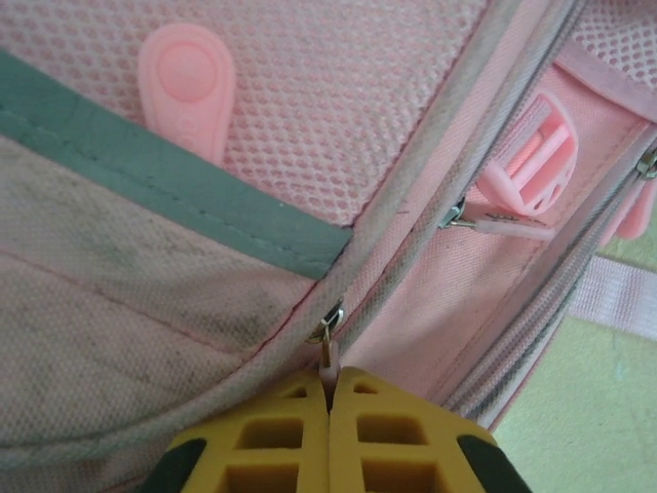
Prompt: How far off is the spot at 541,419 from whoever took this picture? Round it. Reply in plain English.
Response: The camera sees the spot at 541,419 at a depth of 6 inches.

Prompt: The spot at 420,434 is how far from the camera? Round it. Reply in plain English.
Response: From the lens, the spot at 420,434 is about 3 inches away.

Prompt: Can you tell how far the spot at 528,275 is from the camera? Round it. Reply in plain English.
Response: From the viewpoint of this photo, the spot at 528,275 is 5 inches away.

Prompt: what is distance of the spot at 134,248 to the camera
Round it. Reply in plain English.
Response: Relative to the camera, the spot at 134,248 sits at a depth of 3 inches.

